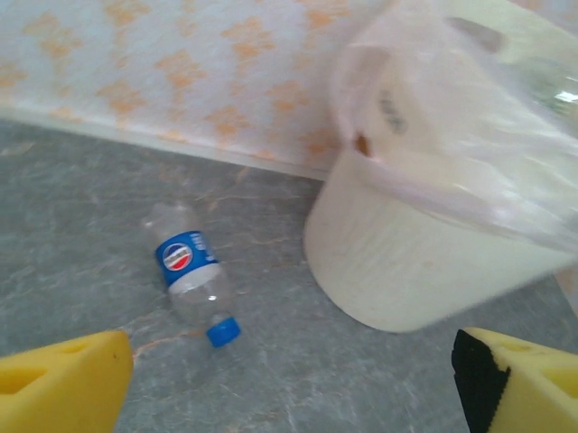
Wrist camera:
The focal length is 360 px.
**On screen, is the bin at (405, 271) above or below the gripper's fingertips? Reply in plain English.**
The bin at (405, 271) appears above the gripper's fingertips in the photo.

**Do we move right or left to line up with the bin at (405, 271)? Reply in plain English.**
Right, no doubt.

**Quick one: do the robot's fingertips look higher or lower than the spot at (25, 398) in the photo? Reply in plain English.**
In the photo, the robot's fingertips appear higher than the spot at (25, 398).

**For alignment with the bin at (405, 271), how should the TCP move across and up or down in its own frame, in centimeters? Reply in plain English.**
Go 10.8 cm to the right and 11.7 cm down.

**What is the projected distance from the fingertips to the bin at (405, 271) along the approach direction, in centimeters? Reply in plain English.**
Approximately 20.8 cm.

